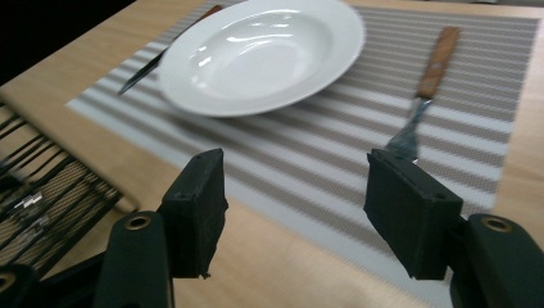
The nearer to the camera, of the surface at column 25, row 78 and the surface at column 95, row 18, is the surface at column 25, row 78.
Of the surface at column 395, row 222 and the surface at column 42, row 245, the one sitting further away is the surface at column 42, row 245.
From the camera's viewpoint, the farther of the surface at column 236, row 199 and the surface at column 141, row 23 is the surface at column 141, row 23.
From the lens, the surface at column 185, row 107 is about 24.1 centimeters away.
